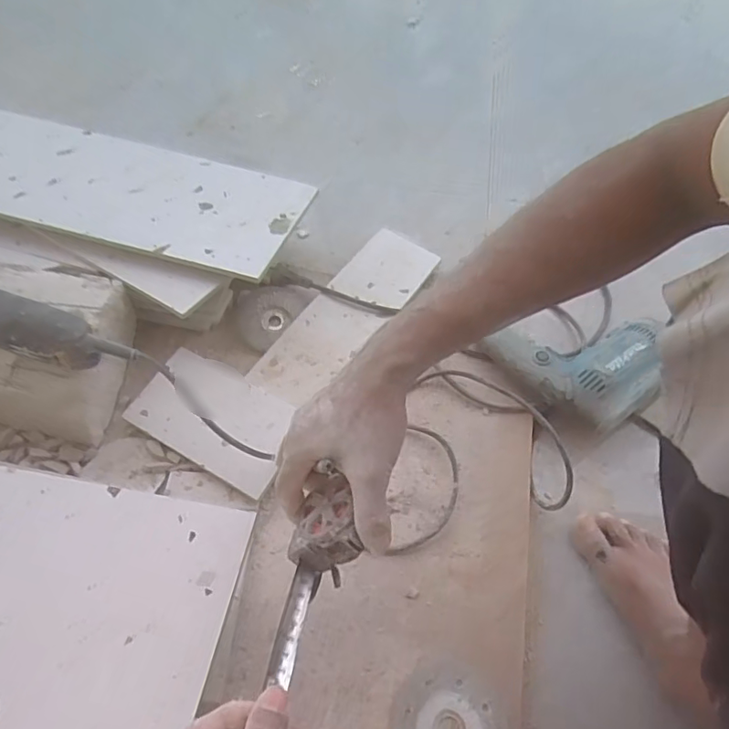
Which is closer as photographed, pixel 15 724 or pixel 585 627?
pixel 15 724

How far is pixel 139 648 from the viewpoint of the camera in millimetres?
418

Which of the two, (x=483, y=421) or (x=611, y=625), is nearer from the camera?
(x=611, y=625)

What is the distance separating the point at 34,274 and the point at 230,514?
0.382m

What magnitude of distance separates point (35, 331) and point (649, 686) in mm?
655

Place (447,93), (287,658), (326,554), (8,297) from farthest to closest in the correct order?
(447,93) → (8,297) → (326,554) → (287,658)

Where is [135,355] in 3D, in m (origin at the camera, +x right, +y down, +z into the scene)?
(-0.221, -0.008, 0.533)

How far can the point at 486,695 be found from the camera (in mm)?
500

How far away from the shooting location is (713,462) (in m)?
0.259

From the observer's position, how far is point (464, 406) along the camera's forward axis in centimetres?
65.4

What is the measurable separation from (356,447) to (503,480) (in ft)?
0.996

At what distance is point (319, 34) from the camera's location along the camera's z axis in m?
1.212

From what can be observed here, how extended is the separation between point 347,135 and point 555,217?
0.661 m

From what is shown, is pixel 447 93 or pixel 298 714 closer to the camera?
pixel 298 714

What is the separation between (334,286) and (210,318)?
0.544 ft

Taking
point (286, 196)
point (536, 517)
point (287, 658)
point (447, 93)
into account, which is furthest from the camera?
point (447, 93)

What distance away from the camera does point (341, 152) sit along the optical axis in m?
0.899

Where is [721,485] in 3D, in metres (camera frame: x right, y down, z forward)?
(0.168, 0.057, 0.261)

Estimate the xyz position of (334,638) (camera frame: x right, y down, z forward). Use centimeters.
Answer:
(-2.8, 25.9, 52.2)

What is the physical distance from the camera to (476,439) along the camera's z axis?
637mm

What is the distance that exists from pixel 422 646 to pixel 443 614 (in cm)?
3.5

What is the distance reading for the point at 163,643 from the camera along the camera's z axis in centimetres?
42.0

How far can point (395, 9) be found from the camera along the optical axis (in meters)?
1.137
